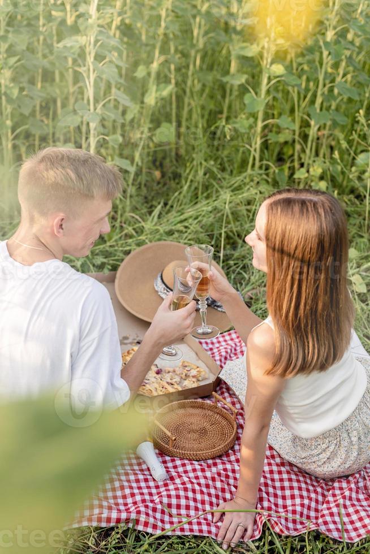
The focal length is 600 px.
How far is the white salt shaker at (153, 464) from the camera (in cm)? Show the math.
Endpoints: (141, 443), (165, 480)
Actual size ≈ 16.6 cm
Apparent size = √((165 - 141)² + (480 - 443)²) = 44 px
Depth = focal length × actual size / apparent size = 600 × 16.6 / 44 = 226.4 cm
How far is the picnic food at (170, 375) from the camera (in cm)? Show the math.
Endpoints: (122, 356), (207, 379)
Actual size ≈ 39.9 cm
Apparent size = √((207 - 122)² + (379 - 356)²) = 88 px
Depth = focal length × actual size / apparent size = 600 × 39.9 / 88 = 272.0 cm
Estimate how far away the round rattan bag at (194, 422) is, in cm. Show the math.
Endpoints: (153, 428), (237, 428)
Actual size ≈ 35.4 cm
Apparent size = 237 - 153 = 84 px
Depth = focal length × actual size / apparent size = 600 × 35.4 / 84 = 252.9 cm
